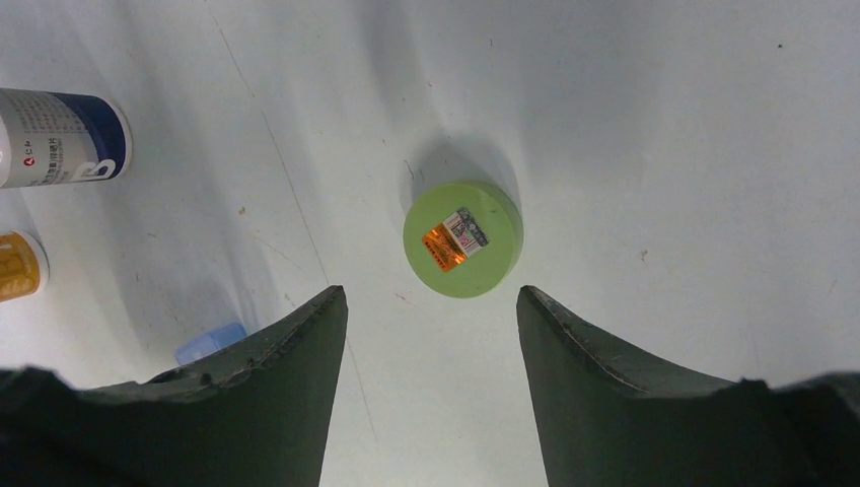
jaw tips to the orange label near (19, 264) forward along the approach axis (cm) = 10.4
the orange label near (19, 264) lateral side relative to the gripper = left
